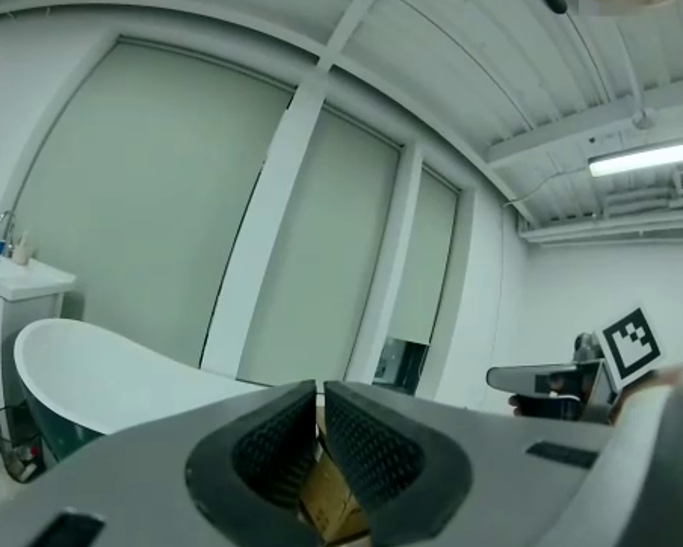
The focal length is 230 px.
### Give the 3D distance separating the bathtub at <121, 392> and the spot at <333, 156>.
Options: 197 cm | 96 cm
197 cm

### Depth of the bathtub at <121, 392> from the viewer?
Options: 283 cm | 142 cm | 71 cm
71 cm

### So how far is the spot at <482, 215> from the spot at <250, 157>?
Options: 42 cm | 257 cm | 77 cm | 140 cm
257 cm

### Can you tell how far the spot at <419, 65> is from the camera?
Options: 67 cm | 34 cm | 133 cm | 17 cm
133 cm

### is the spot at <247, 269> more distant from the lens than the spot at <482, 215>
Options: Yes | No
No

### Distance of the spot at <528, 333> from the lens?
Options: 270 cm | 93 cm | 158 cm
270 cm

### At what distance from the camera does the spot at <333, 156> appear?
Options: 244 cm | 162 cm
162 cm

